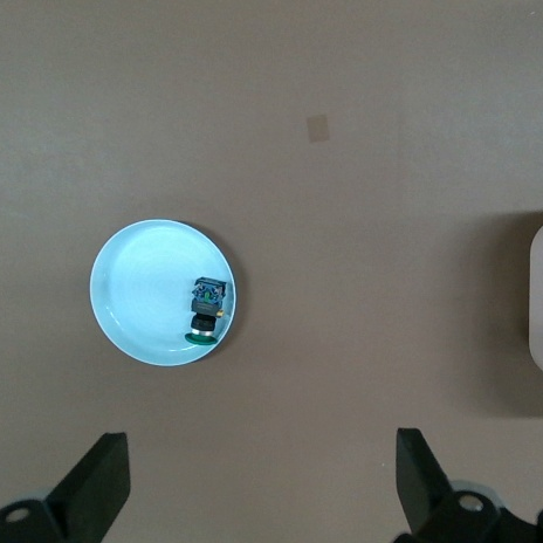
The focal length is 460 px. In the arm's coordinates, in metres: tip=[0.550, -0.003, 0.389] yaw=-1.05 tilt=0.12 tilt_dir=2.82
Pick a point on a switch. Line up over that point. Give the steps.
Switch: pixel (207, 310)
Where the gripper would land: (313, 264)
Gap right in the picture ~ -0.125 m
Gap up in the picture ~ -0.049 m
Picture right, in the arm's axes = (cos(yaw), sin(yaw)) = (cos(-1.05), sin(-1.05)) = (0.498, -0.867)
Picture up, in the arm's axes = (-sin(yaw), cos(yaw)) = (0.867, 0.498)
Move = gap right * picture right + gap up * picture up = -0.125 * (0.498, -0.867) + (-0.049) * (0.867, 0.498) = (-0.105, 0.084) m
Target = tip + move = (0.550, -0.003) + (-0.105, 0.084) = (0.445, 0.081) m
Length of the move = sqrt((-0.105)**2 + 0.084**2) = 0.134 m
Lined up to begin with (within 0.02 m)? 0.134 >= 0.02, so no
